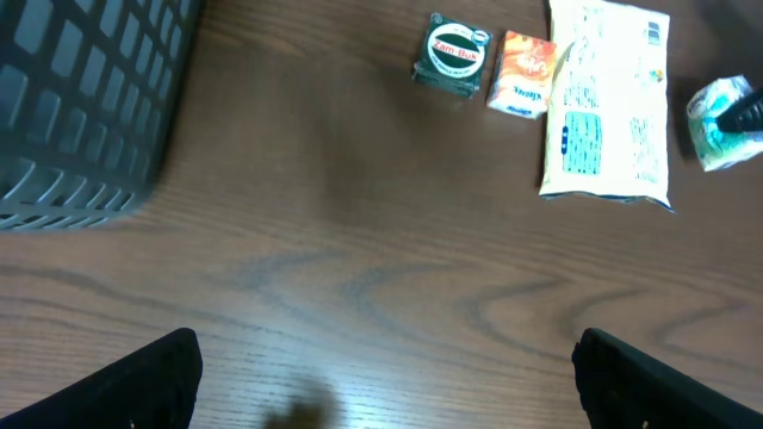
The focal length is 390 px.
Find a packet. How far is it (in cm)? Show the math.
Position in the image: (608, 105)
Edge pixels: (550, 100), (667, 106)
Size in the image = sqrt((667 - 550)^2 + (106 - 100)^2) = 117 px
Actual size: about 11.7 cm
Distance = focal length * actual size / size in the image = 390 * 11.7 / 117 = 39.0 cm
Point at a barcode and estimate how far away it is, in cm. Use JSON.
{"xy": [652, 33], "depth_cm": 37.7}
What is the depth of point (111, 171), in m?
0.246
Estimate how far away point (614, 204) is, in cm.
38.8
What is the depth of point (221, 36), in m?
0.363
